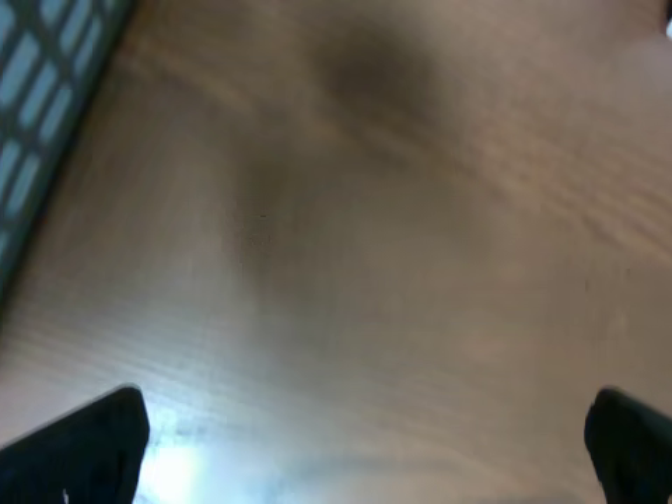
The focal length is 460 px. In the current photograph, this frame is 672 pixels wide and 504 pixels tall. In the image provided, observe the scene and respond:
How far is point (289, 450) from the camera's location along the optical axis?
10.64 inches

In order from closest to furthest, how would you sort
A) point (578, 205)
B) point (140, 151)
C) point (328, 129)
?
point (140, 151) < point (328, 129) < point (578, 205)

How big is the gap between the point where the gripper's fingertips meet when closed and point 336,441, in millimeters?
198

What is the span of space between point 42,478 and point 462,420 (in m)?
0.27

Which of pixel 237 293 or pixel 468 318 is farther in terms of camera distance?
pixel 468 318

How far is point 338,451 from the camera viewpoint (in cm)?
27.5

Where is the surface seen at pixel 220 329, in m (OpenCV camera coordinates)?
(-0.067, 0.045, 0.269)

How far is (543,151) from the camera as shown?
1.044 feet

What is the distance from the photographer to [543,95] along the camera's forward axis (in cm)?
32.2

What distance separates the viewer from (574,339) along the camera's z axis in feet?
1.02

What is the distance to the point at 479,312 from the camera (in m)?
0.30

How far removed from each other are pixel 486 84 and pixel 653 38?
0.525 feet

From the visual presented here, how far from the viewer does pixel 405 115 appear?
0.30 metres

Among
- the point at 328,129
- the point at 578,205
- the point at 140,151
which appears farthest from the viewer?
the point at 578,205

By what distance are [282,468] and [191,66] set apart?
24.5 centimetres

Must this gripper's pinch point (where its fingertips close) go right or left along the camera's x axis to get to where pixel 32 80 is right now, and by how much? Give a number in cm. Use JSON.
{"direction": "left", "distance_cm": 12.4}

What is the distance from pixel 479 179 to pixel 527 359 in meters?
0.13

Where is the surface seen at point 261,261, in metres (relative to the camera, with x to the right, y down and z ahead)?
(-0.044, 0.005, 0.276)

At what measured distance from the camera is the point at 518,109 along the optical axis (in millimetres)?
317

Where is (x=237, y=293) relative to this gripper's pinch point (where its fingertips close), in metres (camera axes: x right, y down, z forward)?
(-0.063, -0.010, 0.177)

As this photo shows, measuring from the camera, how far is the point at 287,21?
291mm

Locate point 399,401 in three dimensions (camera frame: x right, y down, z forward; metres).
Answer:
(0.041, 0.094, 0.285)

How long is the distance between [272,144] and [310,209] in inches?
1.80

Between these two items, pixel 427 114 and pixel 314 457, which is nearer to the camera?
pixel 314 457

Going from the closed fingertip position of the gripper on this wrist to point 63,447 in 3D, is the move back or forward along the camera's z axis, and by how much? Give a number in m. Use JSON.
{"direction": "back", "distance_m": 0.022}

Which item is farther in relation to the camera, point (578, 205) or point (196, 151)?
point (578, 205)

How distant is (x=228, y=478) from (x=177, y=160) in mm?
186
